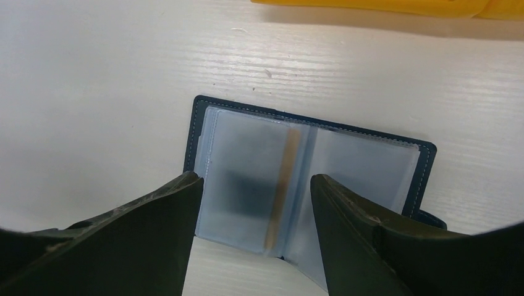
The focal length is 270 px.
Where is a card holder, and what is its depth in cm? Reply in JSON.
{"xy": [259, 148], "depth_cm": 18.3}
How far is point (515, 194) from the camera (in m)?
0.167
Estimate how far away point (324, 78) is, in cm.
17.6
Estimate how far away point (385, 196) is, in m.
0.171
